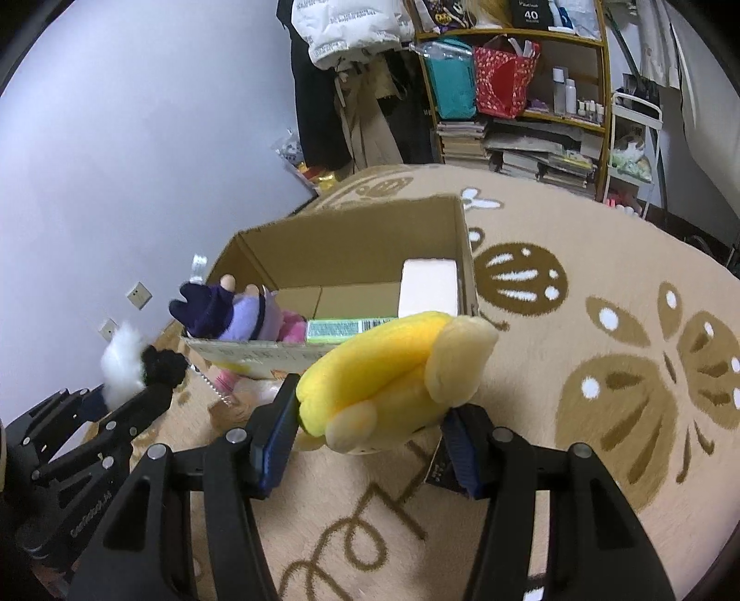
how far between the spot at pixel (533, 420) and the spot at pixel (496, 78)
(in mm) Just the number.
976
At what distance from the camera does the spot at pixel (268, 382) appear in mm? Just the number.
246
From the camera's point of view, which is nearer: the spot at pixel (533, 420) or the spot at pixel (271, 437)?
spot at pixel (271, 437)
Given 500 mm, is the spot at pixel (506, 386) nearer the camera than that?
Yes.
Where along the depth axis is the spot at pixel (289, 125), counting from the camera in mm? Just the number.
1077
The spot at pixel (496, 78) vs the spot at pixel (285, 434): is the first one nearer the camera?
No.
